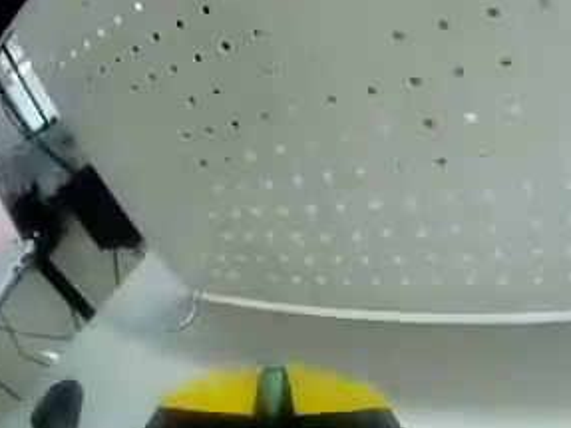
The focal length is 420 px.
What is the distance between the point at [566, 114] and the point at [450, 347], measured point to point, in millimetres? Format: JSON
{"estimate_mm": 197}
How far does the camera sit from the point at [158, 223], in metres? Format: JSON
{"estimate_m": 0.425}
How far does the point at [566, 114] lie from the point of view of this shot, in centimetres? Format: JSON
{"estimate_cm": 17.3}
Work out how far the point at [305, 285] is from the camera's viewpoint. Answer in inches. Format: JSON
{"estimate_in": 14.7}
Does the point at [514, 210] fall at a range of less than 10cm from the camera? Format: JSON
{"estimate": false}
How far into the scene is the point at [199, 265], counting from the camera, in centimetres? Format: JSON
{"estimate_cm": 44.3}
